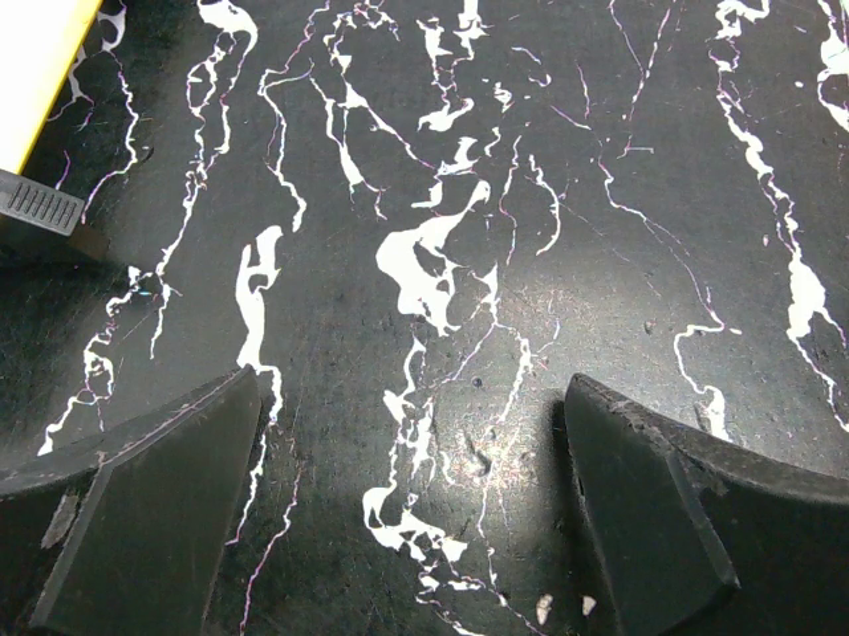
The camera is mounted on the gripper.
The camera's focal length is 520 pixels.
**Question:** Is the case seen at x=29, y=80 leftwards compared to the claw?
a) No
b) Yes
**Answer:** b) Yes

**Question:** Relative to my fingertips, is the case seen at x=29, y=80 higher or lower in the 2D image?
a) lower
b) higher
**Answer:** b) higher

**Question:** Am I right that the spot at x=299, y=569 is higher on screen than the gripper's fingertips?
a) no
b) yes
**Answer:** a) no

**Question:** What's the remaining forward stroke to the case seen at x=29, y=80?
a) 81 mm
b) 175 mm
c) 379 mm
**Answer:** a) 81 mm

